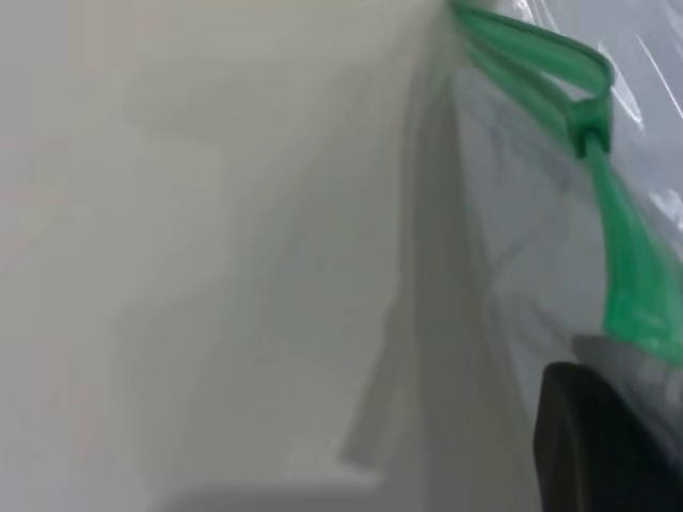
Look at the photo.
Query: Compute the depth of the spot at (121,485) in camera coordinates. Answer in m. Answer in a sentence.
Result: From where the picture was taken, the spot at (121,485) is about 0.210 m away.
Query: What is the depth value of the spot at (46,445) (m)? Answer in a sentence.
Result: The spot at (46,445) lies at roughly 0.211 m from the camera.
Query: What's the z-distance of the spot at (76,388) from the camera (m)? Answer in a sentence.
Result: Along the camera's viewing axis, the spot at (76,388) is 0.218 m out.
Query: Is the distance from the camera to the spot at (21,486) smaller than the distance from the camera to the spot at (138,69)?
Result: Yes
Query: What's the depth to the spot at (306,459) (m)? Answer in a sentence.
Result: The spot at (306,459) is at a depth of 0.217 m.
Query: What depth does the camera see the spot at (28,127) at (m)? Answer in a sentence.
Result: Seen from the camera, the spot at (28,127) lies at a depth of 0.249 m.
